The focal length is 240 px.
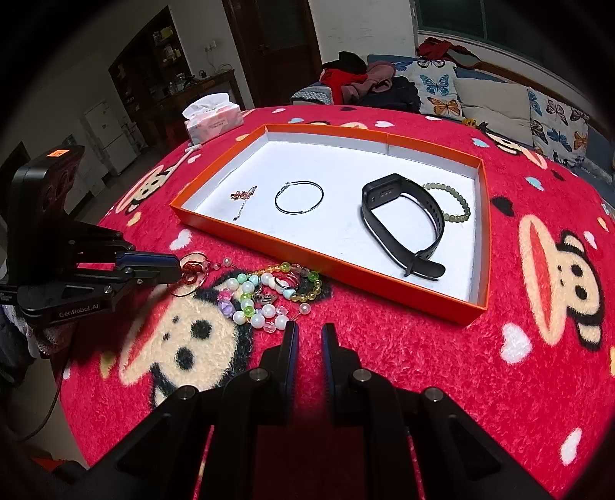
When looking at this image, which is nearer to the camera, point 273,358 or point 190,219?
point 273,358

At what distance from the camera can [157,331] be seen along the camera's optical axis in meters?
0.169

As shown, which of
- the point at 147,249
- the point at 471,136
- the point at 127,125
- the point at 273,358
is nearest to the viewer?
the point at 273,358

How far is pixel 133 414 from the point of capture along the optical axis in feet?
0.410

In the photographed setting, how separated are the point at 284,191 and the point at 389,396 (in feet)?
0.725

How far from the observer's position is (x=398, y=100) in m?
1.019

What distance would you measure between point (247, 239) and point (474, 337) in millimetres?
188

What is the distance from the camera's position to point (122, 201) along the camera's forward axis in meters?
0.364

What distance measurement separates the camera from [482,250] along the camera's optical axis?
0.472 ft

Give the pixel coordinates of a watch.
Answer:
[404,222]

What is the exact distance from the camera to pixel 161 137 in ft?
6.757

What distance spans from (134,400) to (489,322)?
283mm

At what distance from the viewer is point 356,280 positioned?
15.3 centimetres

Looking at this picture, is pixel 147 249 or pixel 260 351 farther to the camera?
pixel 147 249

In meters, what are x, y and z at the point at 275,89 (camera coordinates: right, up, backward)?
(-0.341, 1.826, -1.929)

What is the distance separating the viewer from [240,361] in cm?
14.5

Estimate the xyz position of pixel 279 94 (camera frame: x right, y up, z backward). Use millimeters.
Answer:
(-302, 1779, -1968)

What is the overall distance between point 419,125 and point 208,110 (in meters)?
0.426
